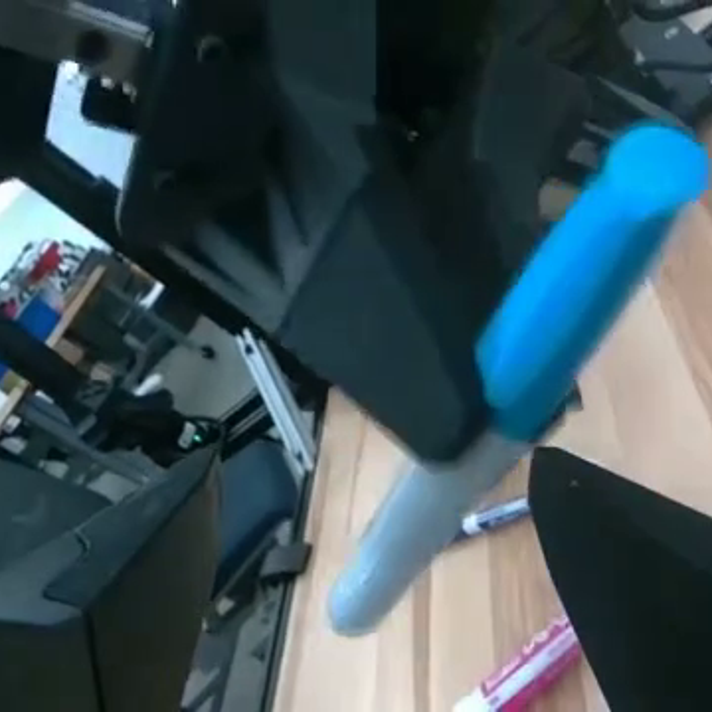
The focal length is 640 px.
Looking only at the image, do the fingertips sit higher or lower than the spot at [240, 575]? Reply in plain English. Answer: The fingertips are higher in the image.
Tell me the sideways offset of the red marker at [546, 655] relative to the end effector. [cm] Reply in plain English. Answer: From here, 9.1 cm to the right.
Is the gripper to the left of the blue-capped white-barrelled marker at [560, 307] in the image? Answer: Yep
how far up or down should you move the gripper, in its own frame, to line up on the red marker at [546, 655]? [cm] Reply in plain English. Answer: The gripper should go 16.5 cm down.
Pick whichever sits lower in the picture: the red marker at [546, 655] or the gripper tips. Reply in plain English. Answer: The red marker at [546, 655] is lower in the picture.
